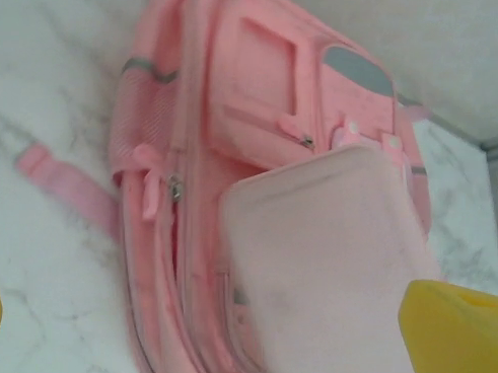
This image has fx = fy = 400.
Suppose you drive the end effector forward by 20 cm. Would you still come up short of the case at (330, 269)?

no

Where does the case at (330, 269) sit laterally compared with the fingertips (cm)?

right by 7.1 cm

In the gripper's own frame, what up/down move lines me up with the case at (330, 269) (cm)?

down by 7.8 cm

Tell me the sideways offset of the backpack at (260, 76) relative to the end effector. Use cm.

right by 4.9 cm

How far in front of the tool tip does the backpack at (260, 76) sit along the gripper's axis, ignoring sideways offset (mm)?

269 mm

